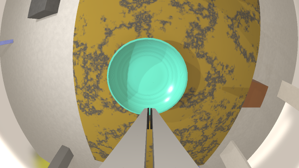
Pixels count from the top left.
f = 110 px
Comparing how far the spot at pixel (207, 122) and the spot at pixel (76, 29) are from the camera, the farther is the spot at pixel (207, 122).
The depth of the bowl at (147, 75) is 218 mm.
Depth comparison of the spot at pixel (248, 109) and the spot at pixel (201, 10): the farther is the spot at pixel (248, 109).
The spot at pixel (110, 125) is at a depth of 268 mm.
